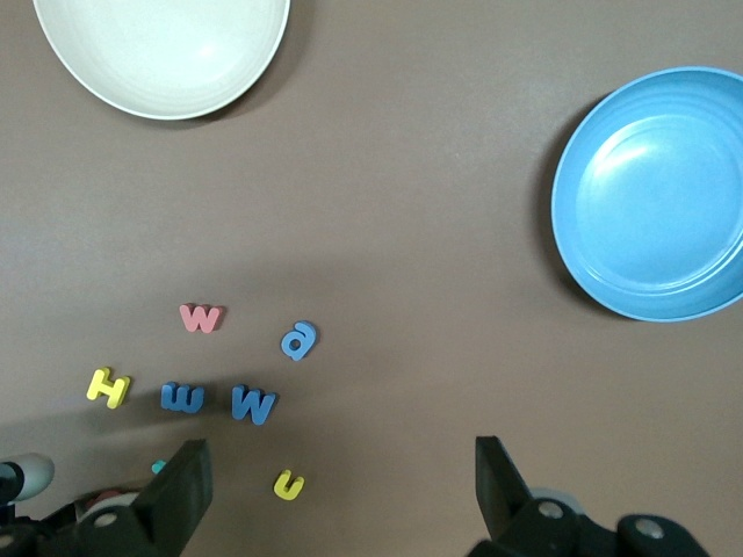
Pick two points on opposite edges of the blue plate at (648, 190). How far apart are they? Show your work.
True size ≈ 19.1 cm
Edges: (647, 76), (647, 319)
Size in the image = 319 - 76 = 243 px
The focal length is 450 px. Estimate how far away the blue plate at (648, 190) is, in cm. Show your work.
Depth = focal length · true size / size in the image = 450 · 19.1 / 243 = 35.4 cm
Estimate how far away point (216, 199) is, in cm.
38.7
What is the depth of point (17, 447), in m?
0.433
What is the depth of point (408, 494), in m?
0.429
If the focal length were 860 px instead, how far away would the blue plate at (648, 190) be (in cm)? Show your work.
Depth = focal length · true size / size in the image = 860 · 19.1 / 243 = 67.6 cm
